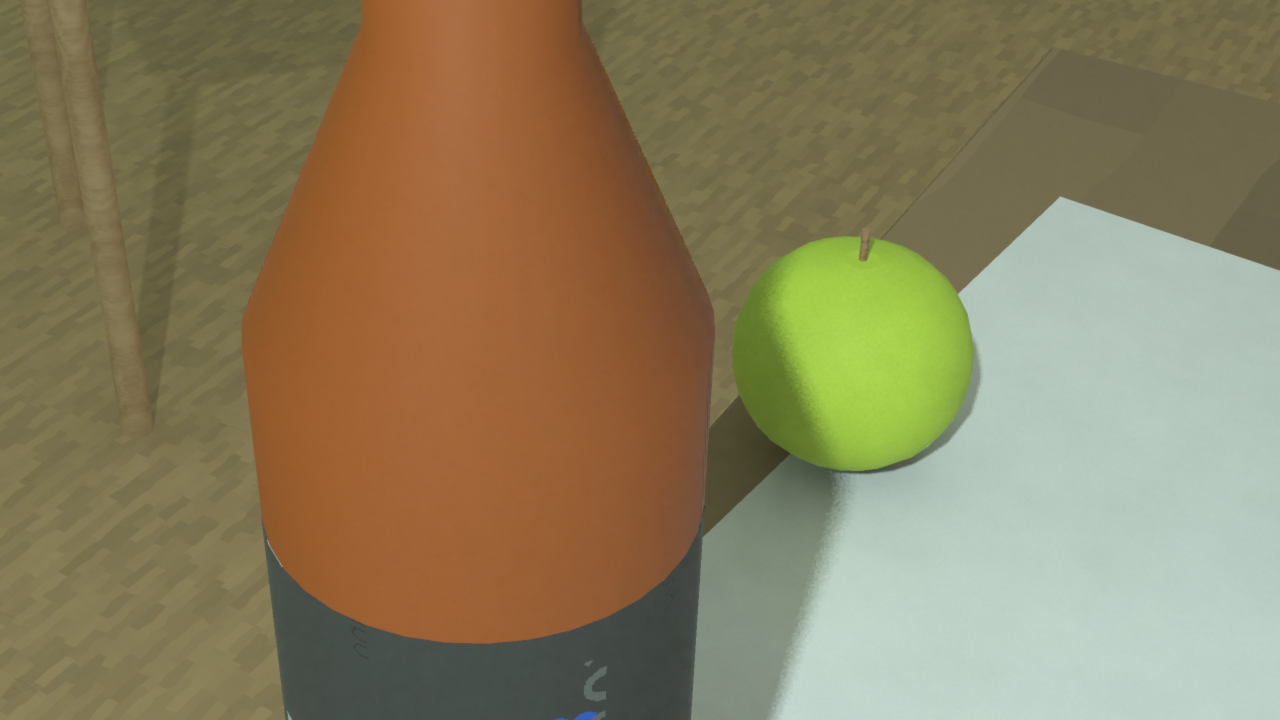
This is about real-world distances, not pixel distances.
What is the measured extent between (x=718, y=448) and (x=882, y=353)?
7.6 centimetres

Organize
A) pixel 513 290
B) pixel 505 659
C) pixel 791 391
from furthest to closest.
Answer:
1. pixel 791 391
2. pixel 505 659
3. pixel 513 290

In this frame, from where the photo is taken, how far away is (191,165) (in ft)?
6.703

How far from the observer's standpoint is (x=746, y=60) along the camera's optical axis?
2301 millimetres

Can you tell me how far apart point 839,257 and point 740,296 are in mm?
1322

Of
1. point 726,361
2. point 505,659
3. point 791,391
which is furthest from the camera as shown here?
point 726,361

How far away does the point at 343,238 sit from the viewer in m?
0.262

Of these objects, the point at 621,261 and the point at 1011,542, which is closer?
the point at 621,261

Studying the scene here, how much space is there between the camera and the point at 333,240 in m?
0.264

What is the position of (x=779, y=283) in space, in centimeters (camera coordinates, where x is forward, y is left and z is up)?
(53.7, -4.1, 2.3)

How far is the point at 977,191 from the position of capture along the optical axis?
709 mm

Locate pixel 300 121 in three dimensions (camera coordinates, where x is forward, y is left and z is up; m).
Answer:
(2.135, 0.398, 0.280)

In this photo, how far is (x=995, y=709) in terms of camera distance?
48.1 cm

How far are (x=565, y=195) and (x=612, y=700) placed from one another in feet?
0.297

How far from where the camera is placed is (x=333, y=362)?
265mm

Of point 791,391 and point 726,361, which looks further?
point 726,361

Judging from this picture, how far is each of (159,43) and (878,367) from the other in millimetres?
1938

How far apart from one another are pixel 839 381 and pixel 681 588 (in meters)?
0.223

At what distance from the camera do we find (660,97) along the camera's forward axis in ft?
7.255

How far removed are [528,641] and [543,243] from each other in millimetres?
66

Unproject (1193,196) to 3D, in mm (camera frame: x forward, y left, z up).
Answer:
(711, -216, 64)

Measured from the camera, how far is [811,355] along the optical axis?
0.522 meters

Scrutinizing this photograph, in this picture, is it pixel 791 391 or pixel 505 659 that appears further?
pixel 791 391
